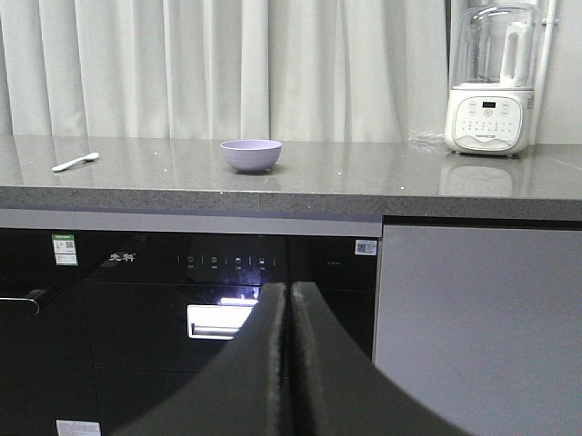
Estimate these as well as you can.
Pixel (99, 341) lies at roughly 955 mm from the camera.
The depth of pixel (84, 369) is 977 mm.
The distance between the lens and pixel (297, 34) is 1369 mm.
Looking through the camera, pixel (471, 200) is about 797 mm away.
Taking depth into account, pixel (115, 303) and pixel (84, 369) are 180 mm apart.
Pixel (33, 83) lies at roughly 1457 mm from the camera.
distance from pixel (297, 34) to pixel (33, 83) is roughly 856 mm
